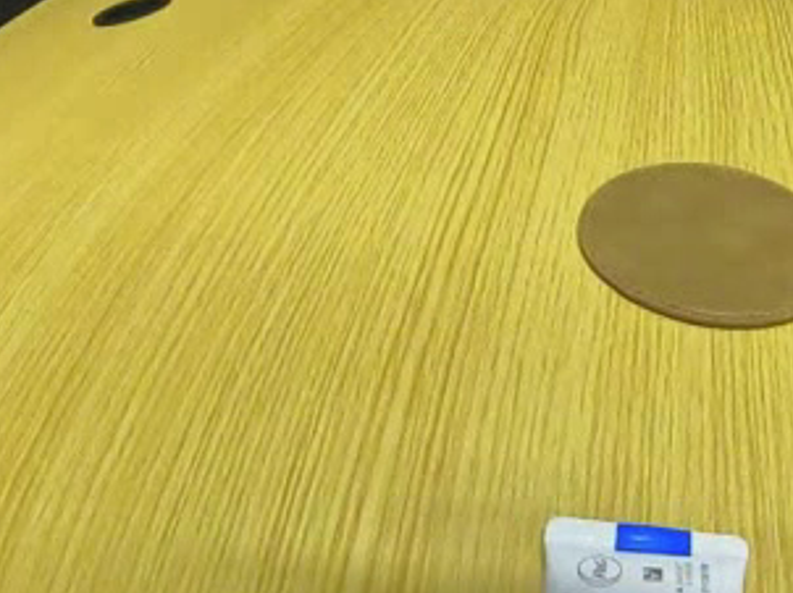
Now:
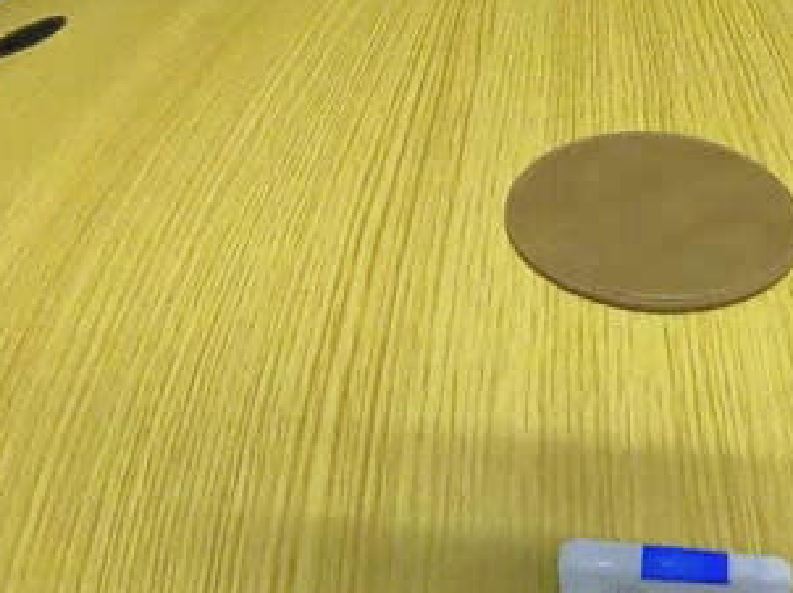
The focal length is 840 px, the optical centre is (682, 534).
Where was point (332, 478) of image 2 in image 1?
[401, 439]
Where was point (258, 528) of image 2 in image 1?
[330, 475]
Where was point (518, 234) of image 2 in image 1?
[587, 245]
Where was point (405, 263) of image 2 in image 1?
[486, 260]
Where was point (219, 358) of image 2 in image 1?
[307, 325]
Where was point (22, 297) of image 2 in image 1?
[119, 250]
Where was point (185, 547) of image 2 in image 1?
[260, 486]
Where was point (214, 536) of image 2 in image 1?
[288, 479]
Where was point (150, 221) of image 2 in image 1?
[250, 195]
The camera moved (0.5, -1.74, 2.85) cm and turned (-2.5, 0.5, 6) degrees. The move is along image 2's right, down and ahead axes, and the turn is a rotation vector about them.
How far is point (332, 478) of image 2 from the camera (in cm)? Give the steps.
In image 1: (401, 439)
Lens distortion: too large to triangulate
Depth by eye ≈ 22.2 cm
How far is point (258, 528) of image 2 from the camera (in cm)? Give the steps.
In image 1: (330, 475)
Lens distortion: too large to triangulate
Depth by eye ≈ 21.3 cm
